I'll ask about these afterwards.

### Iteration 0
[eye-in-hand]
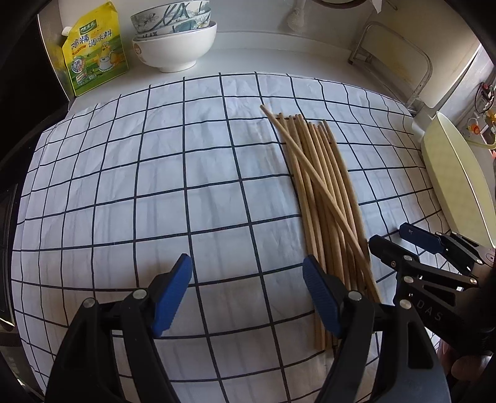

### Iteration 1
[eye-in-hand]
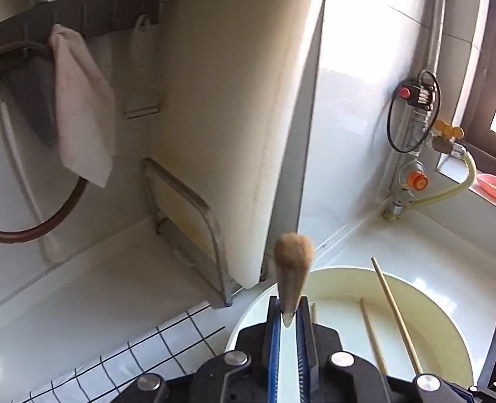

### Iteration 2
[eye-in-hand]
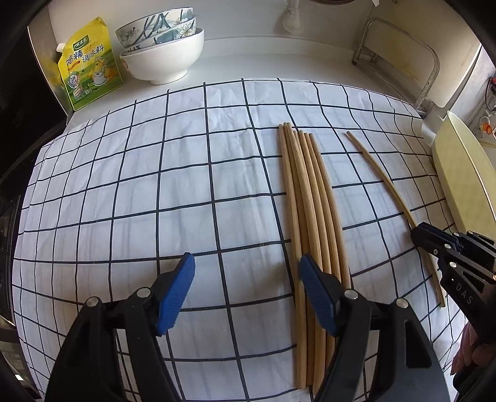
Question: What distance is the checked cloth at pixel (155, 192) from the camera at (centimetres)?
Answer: Approx. 15 cm

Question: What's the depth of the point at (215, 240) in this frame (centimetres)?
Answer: Approx. 13 cm

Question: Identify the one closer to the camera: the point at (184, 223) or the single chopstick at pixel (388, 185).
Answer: The point at (184, 223)

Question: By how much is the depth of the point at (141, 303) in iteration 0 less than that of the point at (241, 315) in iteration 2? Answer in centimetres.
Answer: 5 cm

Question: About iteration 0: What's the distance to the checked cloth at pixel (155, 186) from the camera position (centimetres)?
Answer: Approx. 15 cm

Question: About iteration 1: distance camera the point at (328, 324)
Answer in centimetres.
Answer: Approx. 33 cm

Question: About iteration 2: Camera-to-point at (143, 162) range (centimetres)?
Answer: Approx. 16 cm

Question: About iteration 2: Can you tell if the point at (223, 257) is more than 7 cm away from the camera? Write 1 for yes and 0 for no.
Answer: 1

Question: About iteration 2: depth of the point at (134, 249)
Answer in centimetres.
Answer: Approx. 13 cm

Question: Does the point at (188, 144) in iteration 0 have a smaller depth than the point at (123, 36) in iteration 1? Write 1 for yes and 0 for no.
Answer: 1

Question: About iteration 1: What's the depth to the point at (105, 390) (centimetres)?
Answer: Approx. 26 cm

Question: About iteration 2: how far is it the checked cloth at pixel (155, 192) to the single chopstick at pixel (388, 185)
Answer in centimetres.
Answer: Approx. 23 cm

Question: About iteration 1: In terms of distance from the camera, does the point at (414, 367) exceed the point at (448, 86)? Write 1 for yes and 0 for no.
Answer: 0

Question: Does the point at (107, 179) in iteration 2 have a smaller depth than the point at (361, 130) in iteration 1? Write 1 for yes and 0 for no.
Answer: 1

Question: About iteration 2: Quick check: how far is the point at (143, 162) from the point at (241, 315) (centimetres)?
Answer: Approx. 16 cm

